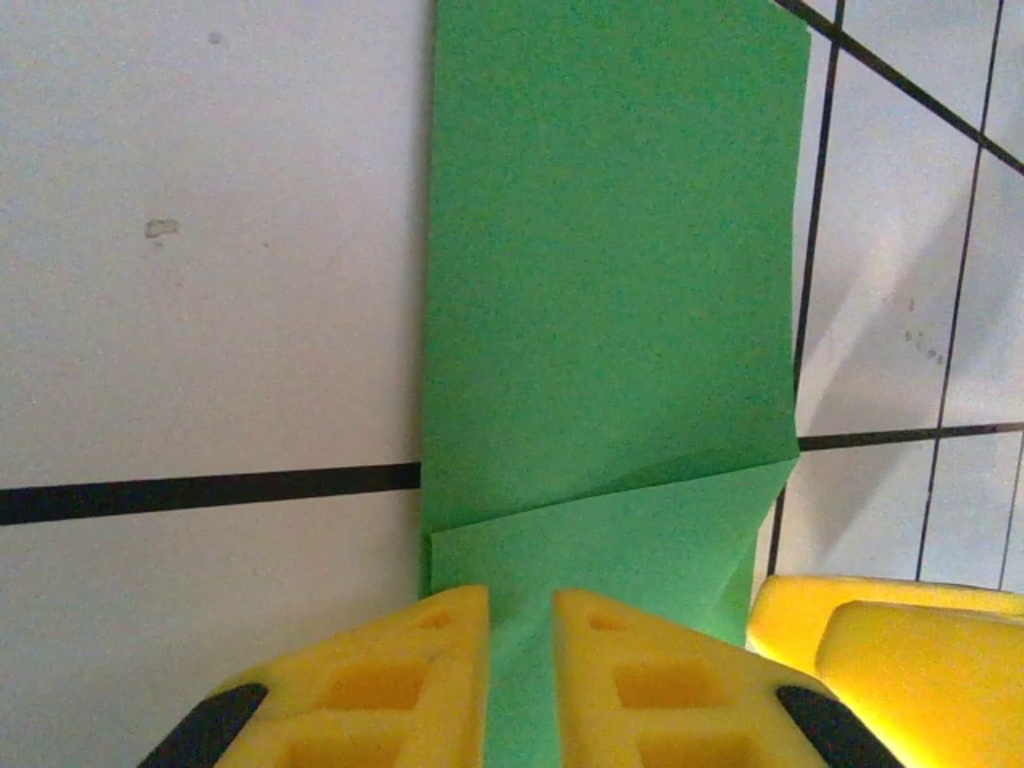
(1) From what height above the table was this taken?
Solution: about 83 mm
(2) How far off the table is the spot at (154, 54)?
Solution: about 0 mm
